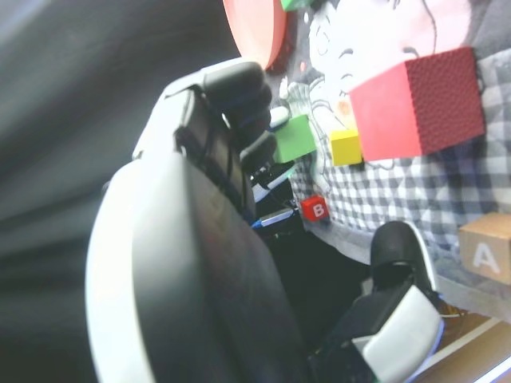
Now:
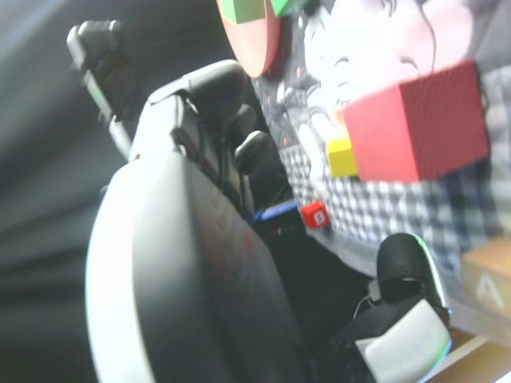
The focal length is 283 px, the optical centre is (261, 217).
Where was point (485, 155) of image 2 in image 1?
[481, 134]
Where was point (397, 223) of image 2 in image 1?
[396, 208]
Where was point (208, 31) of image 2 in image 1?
[211, 29]
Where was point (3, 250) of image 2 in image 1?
[1, 242]
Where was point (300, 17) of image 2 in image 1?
[306, 13]
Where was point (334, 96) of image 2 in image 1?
[338, 88]
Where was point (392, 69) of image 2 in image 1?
[395, 57]
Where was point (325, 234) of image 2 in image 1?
[323, 227]
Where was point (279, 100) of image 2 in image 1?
[281, 95]
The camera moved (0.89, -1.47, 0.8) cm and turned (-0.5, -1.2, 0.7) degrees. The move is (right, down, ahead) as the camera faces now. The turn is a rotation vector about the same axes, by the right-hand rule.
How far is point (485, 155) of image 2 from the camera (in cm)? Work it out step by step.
Same point in image 1: (481, 134)
Lens distortion: too large to triangulate
Depth ~ 11.4 cm
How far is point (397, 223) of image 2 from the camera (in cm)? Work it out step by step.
Same point in image 1: (396, 208)
Lens distortion: small
Without the rotation = (396, 208) rotated by (0.5, 1.2, -0.7) degrees = (403, 204)
Parallax in y = 204 - 223 = -19 px
Pixels from centre = 204 - 217 = -13 px
Depth = (focal length * move down - pixels from centre * move ahead) / parallax = (283 * (-1.47) - (-13) * 0.8) / (-19) = (-416.01 - (-10.4)) / (-19) = -405.61 / (-19) = 21.3 cm
